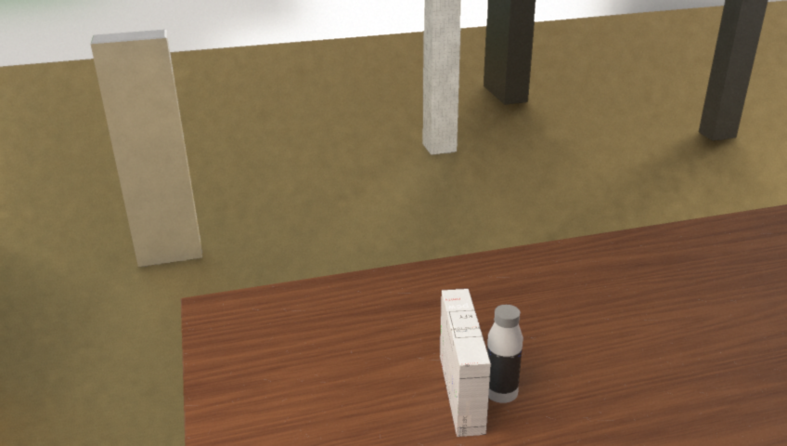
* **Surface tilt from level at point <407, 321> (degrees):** 0
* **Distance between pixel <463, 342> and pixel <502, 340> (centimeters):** 5.5
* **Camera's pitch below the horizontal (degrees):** 29
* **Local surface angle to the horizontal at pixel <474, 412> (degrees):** 90
